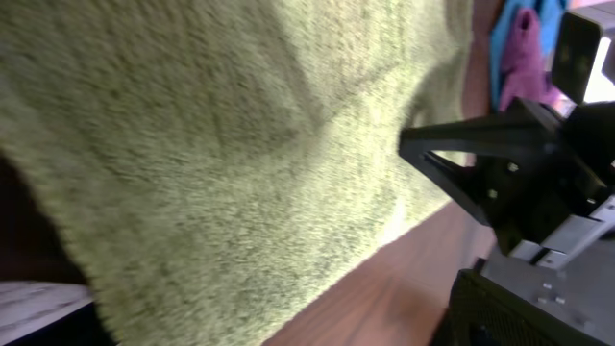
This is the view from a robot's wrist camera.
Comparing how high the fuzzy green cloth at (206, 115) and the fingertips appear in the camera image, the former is higher.
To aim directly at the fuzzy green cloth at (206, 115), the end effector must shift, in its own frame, up.
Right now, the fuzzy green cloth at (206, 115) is 59 mm from the gripper tips.
